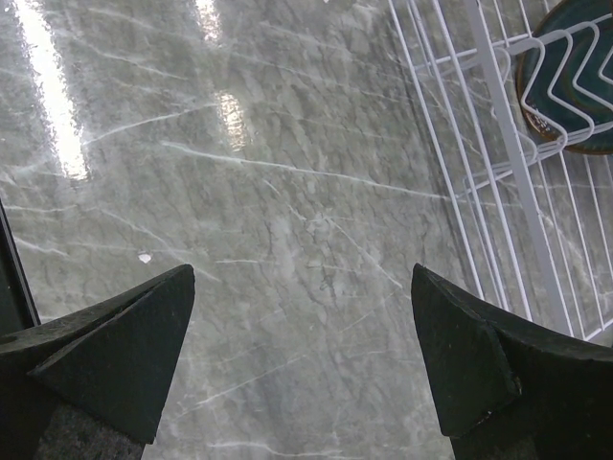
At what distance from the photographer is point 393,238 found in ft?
1.069

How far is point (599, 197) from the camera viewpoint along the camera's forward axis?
0.403 m

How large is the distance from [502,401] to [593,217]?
42.2 cm

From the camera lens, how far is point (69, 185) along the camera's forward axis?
0.250 m

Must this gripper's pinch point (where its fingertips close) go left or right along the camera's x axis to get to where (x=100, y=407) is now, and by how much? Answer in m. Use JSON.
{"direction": "left", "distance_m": 0.044}

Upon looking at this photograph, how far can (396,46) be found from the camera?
0.324 m

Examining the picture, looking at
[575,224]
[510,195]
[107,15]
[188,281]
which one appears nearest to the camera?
[188,281]

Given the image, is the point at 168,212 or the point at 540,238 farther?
the point at 168,212

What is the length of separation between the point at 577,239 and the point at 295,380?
1.073ft

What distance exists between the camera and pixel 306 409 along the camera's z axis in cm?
30.5

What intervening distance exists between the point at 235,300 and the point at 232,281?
0.049ft

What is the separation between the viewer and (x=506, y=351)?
7.5 cm

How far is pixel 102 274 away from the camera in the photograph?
25.7 cm

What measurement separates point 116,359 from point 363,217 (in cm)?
24.6

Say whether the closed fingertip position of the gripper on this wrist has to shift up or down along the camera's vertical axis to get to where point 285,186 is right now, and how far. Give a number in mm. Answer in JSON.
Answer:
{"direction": "up", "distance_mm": 51}

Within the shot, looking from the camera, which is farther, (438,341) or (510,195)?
(510,195)

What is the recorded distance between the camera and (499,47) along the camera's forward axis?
35.5 cm

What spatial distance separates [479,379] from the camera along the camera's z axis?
0.086 m

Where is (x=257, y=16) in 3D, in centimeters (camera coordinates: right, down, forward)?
(-4.3, -16.1, 28.6)

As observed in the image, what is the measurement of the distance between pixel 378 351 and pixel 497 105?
21.3 cm

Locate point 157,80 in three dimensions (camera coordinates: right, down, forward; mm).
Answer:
(-111, -105, 265)

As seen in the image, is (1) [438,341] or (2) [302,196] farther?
(2) [302,196]

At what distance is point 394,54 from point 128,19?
20.8cm

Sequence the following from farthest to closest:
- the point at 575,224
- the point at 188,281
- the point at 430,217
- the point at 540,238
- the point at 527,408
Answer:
1. the point at 575,224
2. the point at 430,217
3. the point at 540,238
4. the point at 188,281
5. the point at 527,408

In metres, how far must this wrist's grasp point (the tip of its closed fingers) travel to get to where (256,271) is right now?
0.147

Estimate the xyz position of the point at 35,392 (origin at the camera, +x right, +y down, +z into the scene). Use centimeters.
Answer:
(-4.9, 2.9, 6.6)

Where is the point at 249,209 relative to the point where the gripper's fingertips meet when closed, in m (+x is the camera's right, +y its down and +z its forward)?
(-0.044, -0.033, 0.138)
